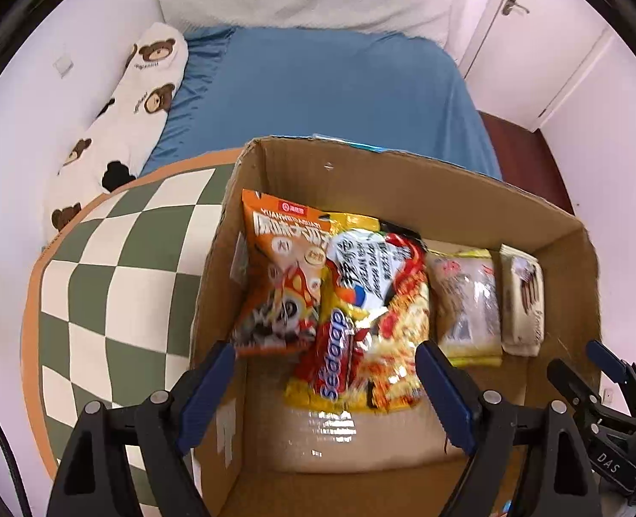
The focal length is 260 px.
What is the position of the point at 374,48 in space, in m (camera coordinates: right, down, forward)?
(0.241, -0.939, 0.865)

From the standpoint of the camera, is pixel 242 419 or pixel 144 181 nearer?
pixel 242 419

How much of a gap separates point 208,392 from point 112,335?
203 millimetres

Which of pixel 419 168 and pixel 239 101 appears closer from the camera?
pixel 419 168

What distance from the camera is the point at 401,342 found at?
0.596ft

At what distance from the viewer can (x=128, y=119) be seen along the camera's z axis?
655mm

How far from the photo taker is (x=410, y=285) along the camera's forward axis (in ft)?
0.647

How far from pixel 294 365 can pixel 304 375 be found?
0.080 feet

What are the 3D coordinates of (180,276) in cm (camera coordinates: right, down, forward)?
(-12.6, 1.5, 21.6)

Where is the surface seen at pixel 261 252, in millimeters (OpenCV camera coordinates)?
(-34, -3, 156)

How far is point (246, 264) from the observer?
172 mm

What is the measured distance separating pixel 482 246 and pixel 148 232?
361mm

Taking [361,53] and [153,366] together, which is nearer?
[153,366]

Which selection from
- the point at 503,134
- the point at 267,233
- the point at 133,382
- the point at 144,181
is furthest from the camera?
the point at 503,134

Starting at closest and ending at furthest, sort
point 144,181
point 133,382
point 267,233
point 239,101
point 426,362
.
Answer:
point 426,362 < point 267,233 < point 133,382 < point 144,181 < point 239,101

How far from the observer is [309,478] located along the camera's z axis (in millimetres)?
167

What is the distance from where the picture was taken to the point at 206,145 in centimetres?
71.0

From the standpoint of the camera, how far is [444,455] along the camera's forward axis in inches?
7.33

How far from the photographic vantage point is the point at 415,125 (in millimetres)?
728

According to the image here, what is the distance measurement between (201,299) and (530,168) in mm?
2067

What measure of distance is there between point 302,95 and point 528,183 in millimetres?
1519

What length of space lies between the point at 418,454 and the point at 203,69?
51.81 inches

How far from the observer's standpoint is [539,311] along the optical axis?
0.690 ft
